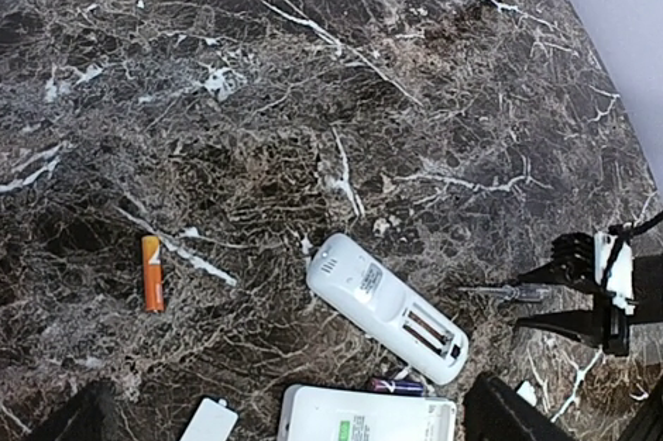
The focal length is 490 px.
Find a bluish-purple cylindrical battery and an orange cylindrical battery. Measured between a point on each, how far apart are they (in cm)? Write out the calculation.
Bluish-purple cylindrical battery: pixel (401, 388), depth ≈ 29.7 cm
Orange cylindrical battery: pixel (154, 297), depth ≈ 25.7 cm
Offset across the image ≈ 17.2 cm
Depth offset = 29.7 - 25.7 = 4.0 cm
Straight-line distance = sqrt(offset across the image^2 + depth offset^2) = sqrt(17.2^2 + 4.0^2) = 17.7 cm
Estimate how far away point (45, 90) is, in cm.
28.3
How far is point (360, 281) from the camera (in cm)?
30.3
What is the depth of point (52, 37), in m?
0.298
